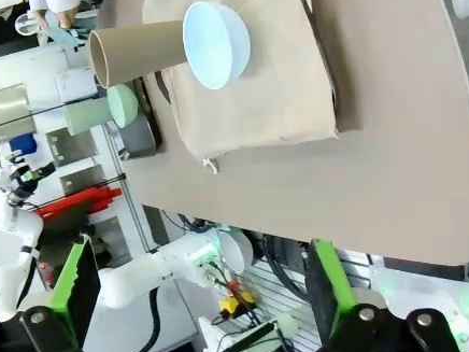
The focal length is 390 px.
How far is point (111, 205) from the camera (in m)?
4.708
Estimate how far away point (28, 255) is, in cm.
118.3
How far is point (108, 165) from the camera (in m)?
4.682
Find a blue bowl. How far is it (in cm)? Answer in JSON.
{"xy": [218, 45], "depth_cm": 46.5}
